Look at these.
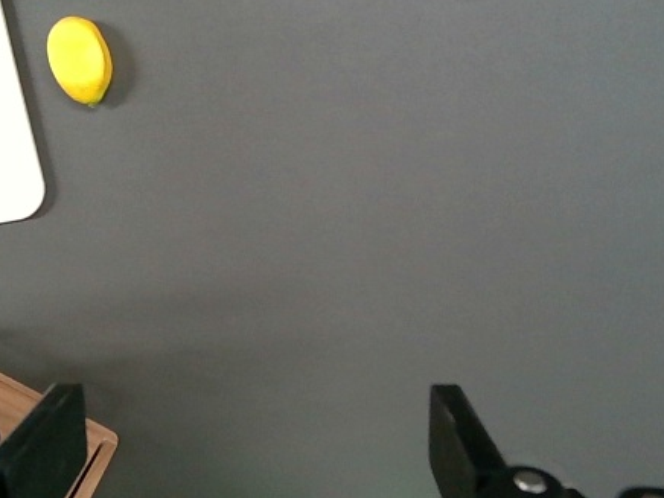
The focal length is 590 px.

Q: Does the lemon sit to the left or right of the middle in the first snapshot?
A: Left
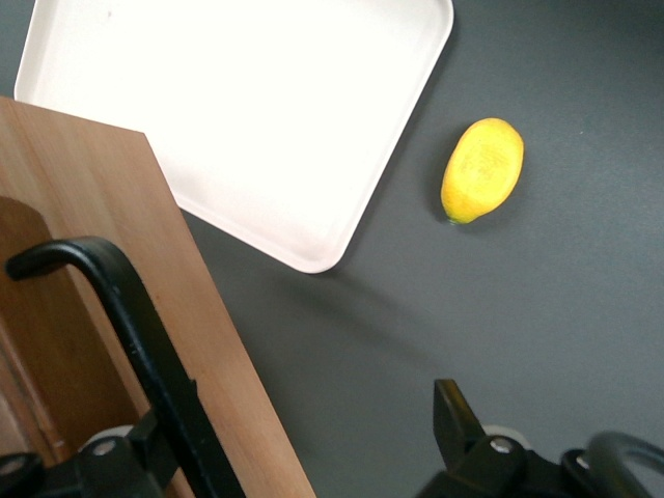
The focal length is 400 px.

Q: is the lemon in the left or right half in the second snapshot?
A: Right
